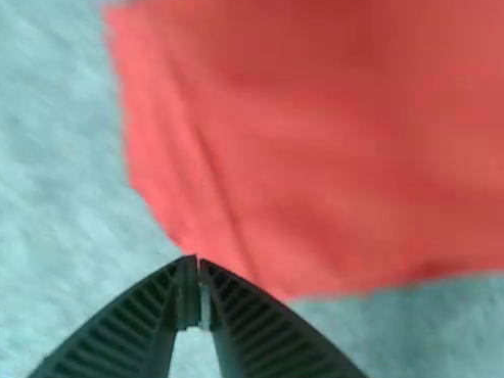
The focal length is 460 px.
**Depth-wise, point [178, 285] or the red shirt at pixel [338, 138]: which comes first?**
point [178, 285]

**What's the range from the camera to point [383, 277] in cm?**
approximately 22.7 centimetres

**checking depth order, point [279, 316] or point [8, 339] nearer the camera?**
point [279, 316]

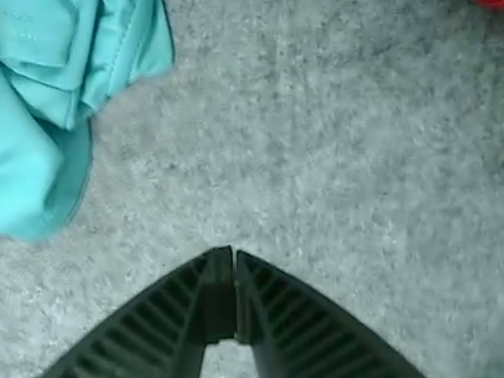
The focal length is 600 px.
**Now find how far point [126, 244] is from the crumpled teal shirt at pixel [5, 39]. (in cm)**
approximately 9.7 centimetres

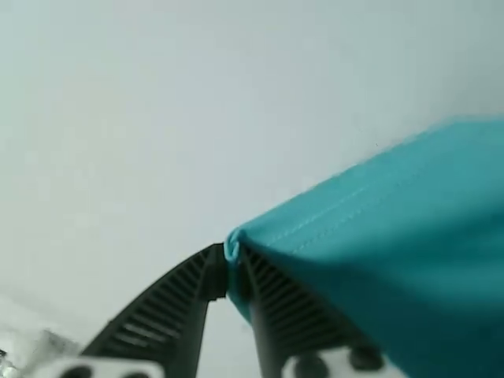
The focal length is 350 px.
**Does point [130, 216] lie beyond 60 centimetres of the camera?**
no

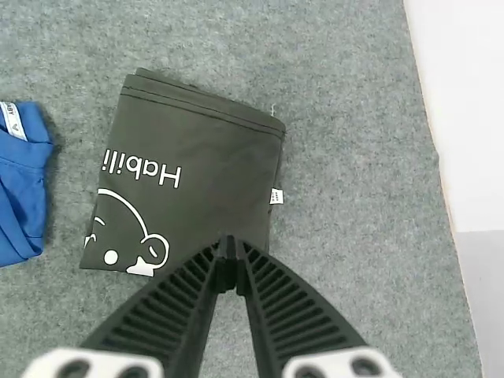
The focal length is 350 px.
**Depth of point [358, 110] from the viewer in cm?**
approximately 41.6 centimetres

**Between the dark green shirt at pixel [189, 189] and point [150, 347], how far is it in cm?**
approximately 24.6 centimetres

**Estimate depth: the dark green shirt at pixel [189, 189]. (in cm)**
approximately 32.0 centimetres

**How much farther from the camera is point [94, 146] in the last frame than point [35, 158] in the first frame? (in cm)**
10.9 centimetres

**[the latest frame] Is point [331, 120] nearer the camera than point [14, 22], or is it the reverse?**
point [14, 22]

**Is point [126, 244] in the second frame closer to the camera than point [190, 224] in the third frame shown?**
yes

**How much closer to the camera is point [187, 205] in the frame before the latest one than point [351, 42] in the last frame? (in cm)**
10.1 centimetres

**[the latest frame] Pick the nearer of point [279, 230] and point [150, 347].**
point [150, 347]

